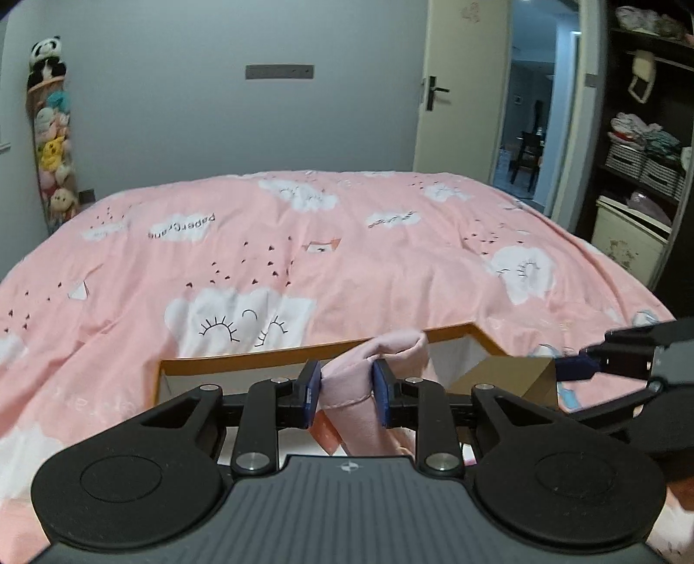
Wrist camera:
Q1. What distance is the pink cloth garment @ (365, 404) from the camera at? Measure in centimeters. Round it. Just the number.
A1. 14

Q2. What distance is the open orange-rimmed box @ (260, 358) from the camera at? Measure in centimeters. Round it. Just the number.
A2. 24

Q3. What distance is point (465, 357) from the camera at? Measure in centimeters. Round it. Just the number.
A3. 32

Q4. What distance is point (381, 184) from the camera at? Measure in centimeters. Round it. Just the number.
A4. 114

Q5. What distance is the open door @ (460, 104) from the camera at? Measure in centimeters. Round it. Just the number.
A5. 197

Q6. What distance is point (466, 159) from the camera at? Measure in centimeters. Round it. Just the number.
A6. 223

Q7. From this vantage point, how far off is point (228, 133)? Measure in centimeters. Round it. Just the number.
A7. 172

